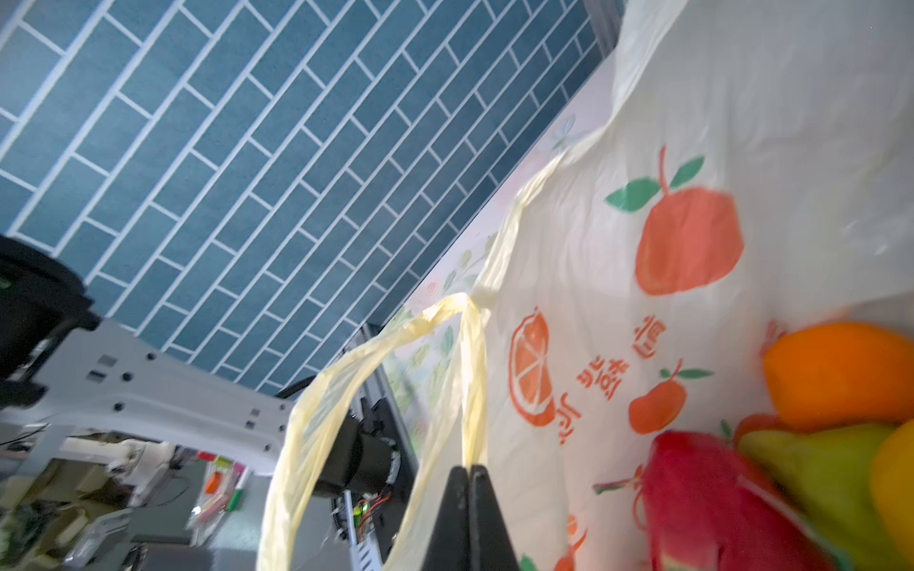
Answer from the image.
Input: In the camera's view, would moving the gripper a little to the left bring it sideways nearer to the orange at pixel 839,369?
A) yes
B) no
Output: B) no
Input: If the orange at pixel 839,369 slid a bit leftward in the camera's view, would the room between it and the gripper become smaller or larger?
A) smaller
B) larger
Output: A) smaller
